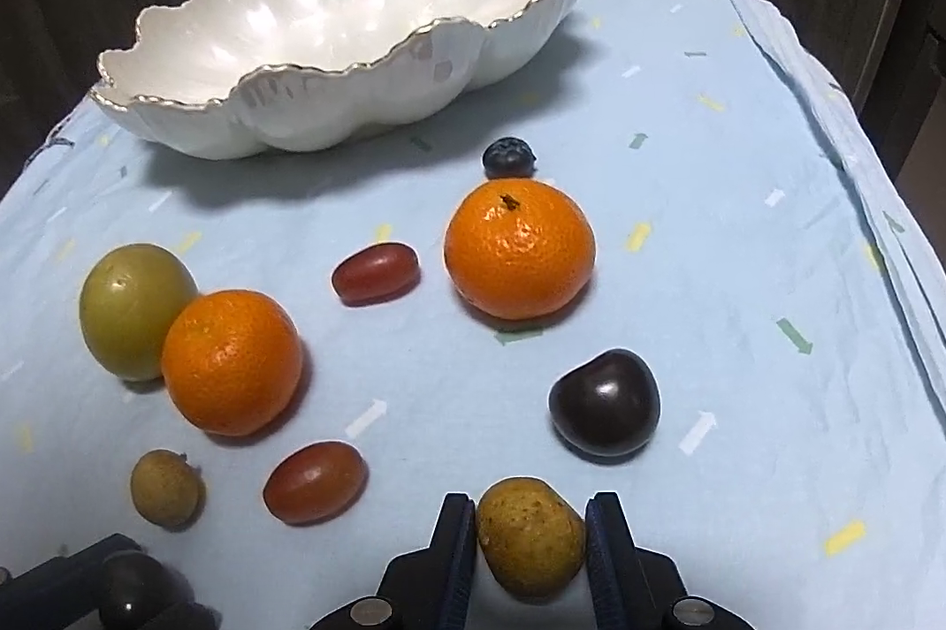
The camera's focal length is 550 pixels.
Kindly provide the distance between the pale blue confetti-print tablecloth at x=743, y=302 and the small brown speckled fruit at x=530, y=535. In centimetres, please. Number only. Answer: 11
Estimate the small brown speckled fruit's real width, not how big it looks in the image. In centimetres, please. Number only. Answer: 3
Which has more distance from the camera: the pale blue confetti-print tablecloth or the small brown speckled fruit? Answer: pale blue confetti-print tablecloth
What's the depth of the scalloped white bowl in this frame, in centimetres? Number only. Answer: 31
